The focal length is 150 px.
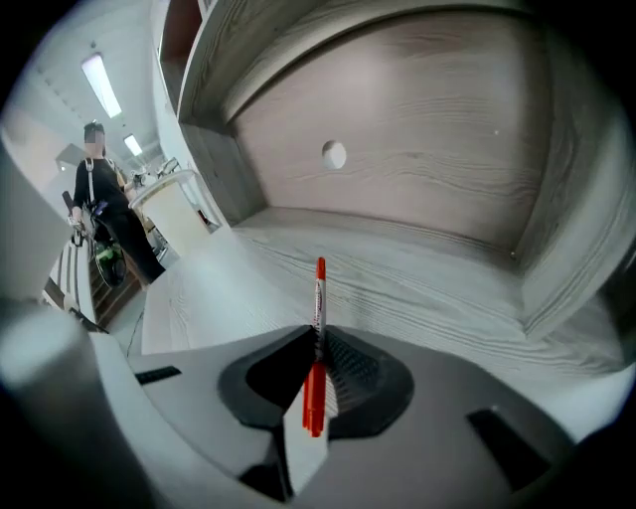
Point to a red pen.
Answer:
(318, 299)

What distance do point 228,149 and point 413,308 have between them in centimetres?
51.7

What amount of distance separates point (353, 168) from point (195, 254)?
44.0cm

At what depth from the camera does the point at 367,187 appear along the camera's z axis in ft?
0.683

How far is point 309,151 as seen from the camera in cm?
22.8

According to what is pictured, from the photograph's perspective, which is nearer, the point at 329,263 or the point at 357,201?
the point at 329,263

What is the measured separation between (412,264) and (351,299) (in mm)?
80

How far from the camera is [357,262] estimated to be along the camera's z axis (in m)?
0.178

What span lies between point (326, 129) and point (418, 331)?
0.272m

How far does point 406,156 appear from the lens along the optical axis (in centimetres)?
14.5

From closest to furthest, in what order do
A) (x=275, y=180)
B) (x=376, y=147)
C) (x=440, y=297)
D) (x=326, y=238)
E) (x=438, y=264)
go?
1. (x=440, y=297)
2. (x=438, y=264)
3. (x=376, y=147)
4. (x=326, y=238)
5. (x=275, y=180)

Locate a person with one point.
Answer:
(100, 210)

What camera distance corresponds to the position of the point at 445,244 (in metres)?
0.155

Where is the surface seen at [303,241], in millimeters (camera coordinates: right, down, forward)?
(-25, -24, 243)

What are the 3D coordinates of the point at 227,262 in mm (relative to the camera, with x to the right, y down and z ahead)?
(-177, 14, 262)

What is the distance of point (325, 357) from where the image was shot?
0.318ft

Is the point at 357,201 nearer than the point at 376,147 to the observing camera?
No

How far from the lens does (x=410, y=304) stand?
12.0 cm

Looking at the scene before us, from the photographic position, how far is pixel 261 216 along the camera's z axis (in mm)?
391
